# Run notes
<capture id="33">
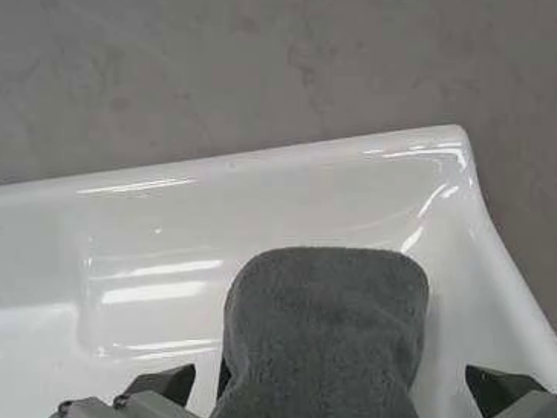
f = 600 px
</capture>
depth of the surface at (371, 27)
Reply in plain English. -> Roughly 30.9 cm.
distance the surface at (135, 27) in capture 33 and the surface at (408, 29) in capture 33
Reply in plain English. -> The distance is about 13.9 cm.
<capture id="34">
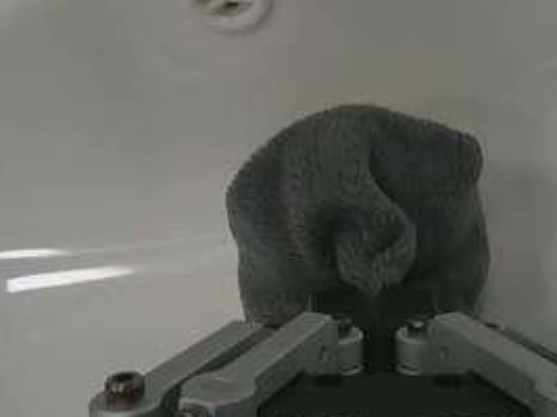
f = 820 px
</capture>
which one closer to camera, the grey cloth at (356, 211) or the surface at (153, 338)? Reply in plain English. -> The grey cloth at (356, 211), by the look of it.
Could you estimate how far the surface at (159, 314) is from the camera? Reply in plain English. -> Somewhere near 31.9 cm.
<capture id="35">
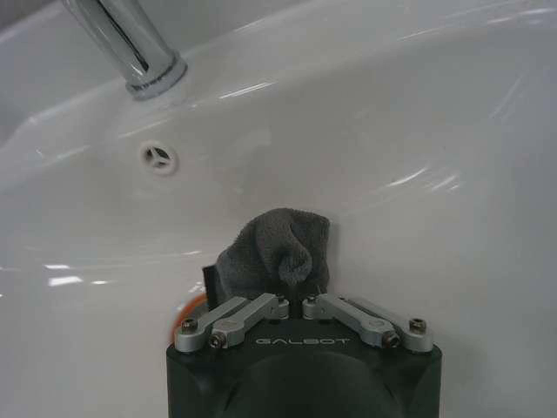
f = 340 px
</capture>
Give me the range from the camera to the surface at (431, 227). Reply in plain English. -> The camera is 21.5 cm from the surface at (431, 227).
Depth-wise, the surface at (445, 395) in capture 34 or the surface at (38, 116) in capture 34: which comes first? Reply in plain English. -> Going with the surface at (445, 395) in capture 34.
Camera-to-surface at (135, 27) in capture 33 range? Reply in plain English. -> Its depth is about 31.1 cm.
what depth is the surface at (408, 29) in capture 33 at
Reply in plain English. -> Close to 30.9 cm.
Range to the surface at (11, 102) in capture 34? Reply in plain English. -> Somewhere near 29.7 cm.
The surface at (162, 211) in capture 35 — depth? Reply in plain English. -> The depth is 27.7 cm.
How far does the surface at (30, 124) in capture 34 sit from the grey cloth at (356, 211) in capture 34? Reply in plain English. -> About 16.5 cm.
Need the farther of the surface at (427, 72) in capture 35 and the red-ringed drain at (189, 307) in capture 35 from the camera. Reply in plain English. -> Looks like the red-ringed drain at (189, 307) in capture 35.
